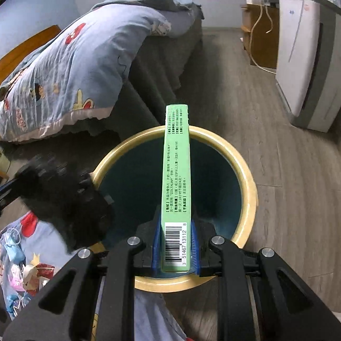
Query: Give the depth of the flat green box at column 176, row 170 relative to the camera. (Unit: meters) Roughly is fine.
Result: About 0.11 m.
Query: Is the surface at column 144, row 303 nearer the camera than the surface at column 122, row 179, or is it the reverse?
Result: The surface at column 144, row 303.
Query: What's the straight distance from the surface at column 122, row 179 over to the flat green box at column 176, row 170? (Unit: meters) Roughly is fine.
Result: About 0.22 m.
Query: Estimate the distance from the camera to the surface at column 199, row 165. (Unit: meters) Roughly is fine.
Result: About 0.32 m.
